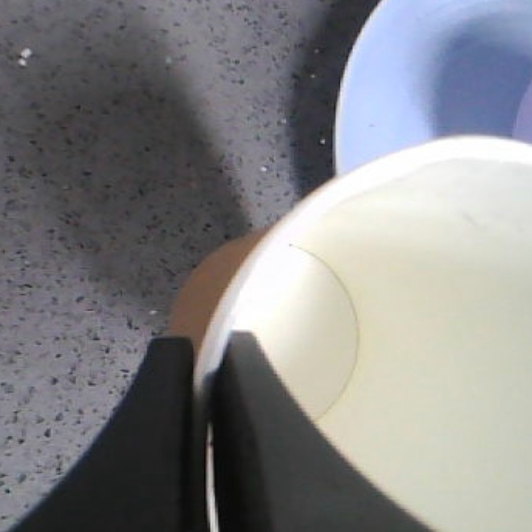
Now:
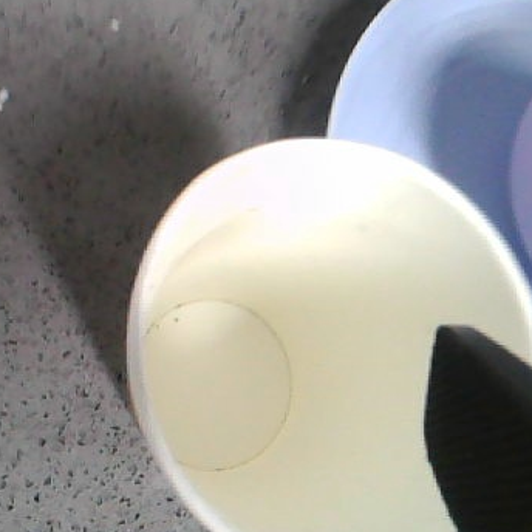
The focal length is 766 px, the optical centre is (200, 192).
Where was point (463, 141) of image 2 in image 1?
[467, 116]
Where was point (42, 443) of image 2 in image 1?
[54, 381]
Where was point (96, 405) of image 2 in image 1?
[107, 349]
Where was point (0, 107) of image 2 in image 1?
[23, 64]
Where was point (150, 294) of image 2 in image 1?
moved
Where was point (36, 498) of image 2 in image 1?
[46, 433]
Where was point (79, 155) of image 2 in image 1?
[97, 113]
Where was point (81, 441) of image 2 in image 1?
[91, 381]
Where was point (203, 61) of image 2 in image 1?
[219, 29]
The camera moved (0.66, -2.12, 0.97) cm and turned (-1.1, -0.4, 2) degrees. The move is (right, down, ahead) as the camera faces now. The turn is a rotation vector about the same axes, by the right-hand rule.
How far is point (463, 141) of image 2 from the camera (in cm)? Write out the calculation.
In image 1: (467, 116)
Lens distortion: small
Without the rotation = (467, 116) rotated by (1.1, 0.4, -2) degrees = (471, 91)
Disparity in y = 91 - 141 = -50 px
Pixels from centre = 91 - 192 = -101 px
Depth = (focal length · move down - pixels from centre · move ahead) / disparity = (766 · (-2.12) - (-101) · 0.97) / (-50) = (-1623.92 - (-97.97)) / (-50) = -1525.95 / (-50) = 30.5 cm
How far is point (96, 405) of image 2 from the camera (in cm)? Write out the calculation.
In image 1: (107, 349)
Lens distortion: small
Without the rotation = (107, 349) rotated by (1.1, 0.4, -2) degrees = (118, 337)
Disparity in y = 337 - 405 = -68 px
Pixels from centre = 337 - 192 = 145 px
Depth = (focal length · move down - pixels from centre · move ahead) / disparity = (766 · (-2.12) - 145 · 0.97) / (-68) = (-1623.92 - 140.65) / (-68) = -1764.57 / (-68) = 25.9 cm
